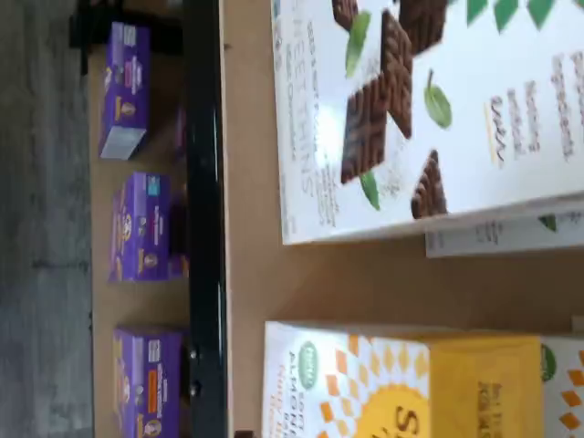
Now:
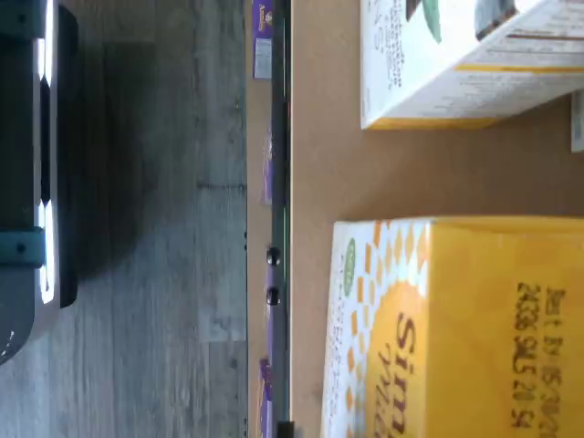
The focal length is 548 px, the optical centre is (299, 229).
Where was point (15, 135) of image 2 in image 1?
out of view
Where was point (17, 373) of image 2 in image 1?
out of view
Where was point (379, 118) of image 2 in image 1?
[308, 241]
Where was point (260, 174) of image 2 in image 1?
[107, 252]
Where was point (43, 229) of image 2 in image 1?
out of view
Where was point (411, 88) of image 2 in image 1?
[345, 230]
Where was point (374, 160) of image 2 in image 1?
[294, 268]
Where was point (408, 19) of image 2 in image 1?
[343, 183]
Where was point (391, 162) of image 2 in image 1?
[307, 270]
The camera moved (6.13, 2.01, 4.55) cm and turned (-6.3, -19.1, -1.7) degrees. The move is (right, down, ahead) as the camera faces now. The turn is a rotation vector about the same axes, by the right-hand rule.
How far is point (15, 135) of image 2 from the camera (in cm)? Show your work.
Same point in image 1: out of view, so can't triangulate
Depth: about 59.3 cm
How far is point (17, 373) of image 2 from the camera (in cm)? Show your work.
Same point in image 1: out of view, so can't triangulate
Depth: about 90.6 cm
